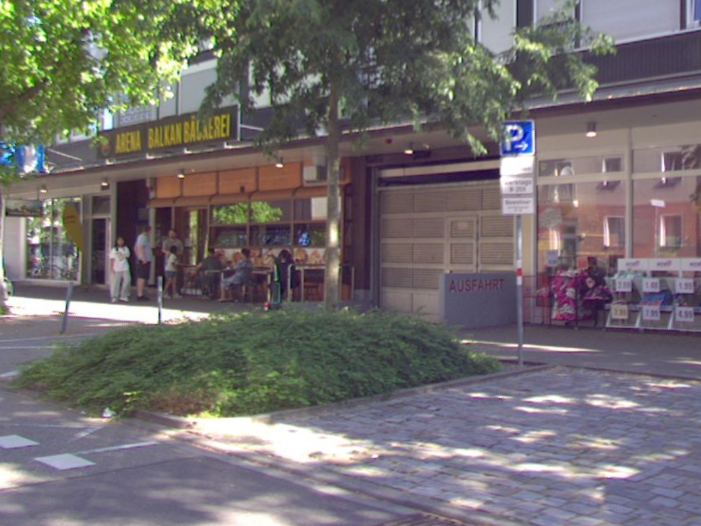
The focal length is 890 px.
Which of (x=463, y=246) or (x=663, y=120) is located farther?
(x=463, y=246)

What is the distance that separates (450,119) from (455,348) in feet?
12.4

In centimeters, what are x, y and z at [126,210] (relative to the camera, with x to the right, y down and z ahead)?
(-703, -167, 3011)

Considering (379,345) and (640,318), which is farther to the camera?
(640,318)

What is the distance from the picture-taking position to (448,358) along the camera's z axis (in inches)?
387

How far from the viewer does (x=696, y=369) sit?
9.78 metres

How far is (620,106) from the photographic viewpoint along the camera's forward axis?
12.7 meters

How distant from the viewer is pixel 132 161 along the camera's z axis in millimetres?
29069

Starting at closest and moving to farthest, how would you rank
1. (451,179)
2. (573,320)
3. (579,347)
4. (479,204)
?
(579,347) → (573,320) → (479,204) → (451,179)

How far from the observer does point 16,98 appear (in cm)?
1956

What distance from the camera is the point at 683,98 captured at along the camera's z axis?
1190 centimetres

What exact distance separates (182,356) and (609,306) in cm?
827

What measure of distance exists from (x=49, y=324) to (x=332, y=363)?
1116cm

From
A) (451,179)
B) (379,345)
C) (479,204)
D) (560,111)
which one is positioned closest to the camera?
(379,345)

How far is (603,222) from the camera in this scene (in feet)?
60.2

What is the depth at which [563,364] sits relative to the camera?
1067 centimetres

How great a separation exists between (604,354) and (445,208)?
36.1 feet

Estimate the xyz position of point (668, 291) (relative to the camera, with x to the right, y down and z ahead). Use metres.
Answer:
(5.21, 0.46, 14.06)

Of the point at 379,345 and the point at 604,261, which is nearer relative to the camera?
the point at 379,345

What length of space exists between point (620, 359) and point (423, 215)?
29.7 ft

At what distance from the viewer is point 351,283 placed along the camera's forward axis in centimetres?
2084

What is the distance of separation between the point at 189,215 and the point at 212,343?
18.4 meters

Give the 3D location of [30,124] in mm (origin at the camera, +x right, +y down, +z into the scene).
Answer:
(-7883, -3420, 23861)
